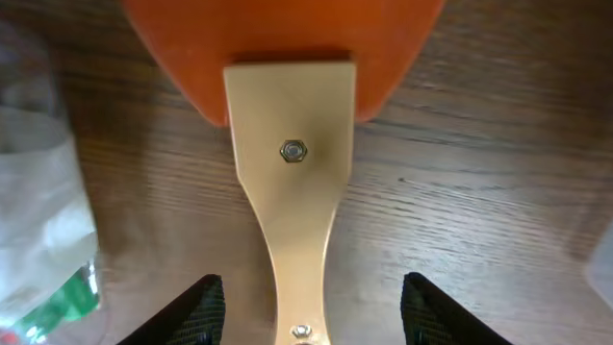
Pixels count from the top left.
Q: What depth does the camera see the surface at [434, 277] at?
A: about 0.143 meters
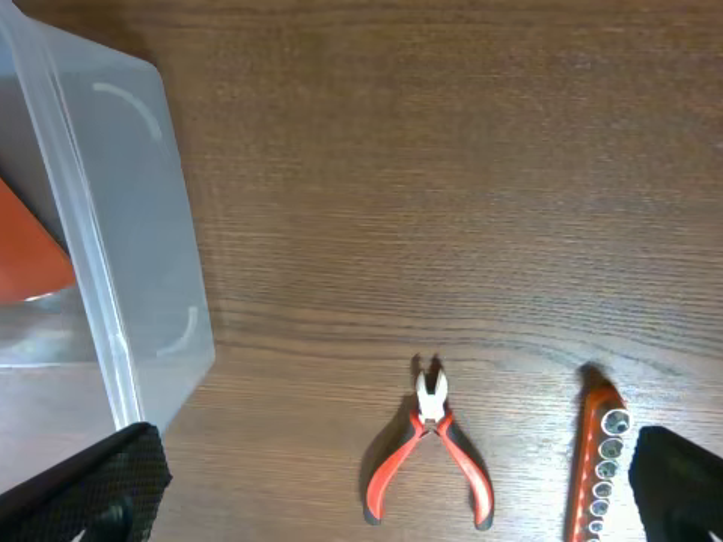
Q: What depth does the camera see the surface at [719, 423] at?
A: about 0.256 meters
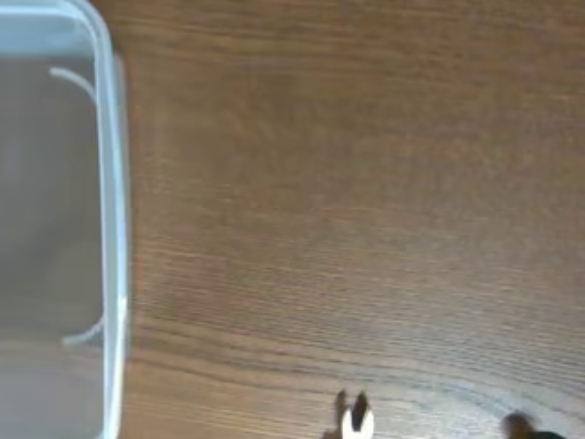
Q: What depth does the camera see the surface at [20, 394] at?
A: about 0.321 meters
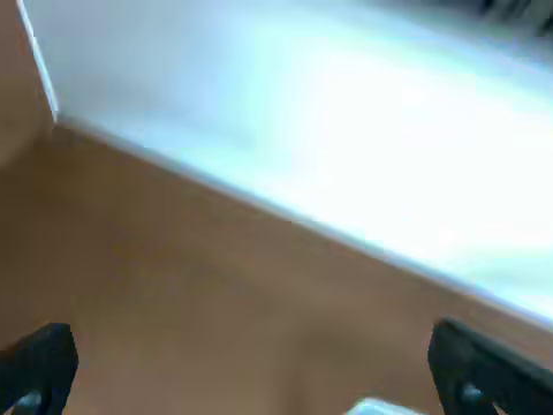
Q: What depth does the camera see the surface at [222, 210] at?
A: about 0.717 meters
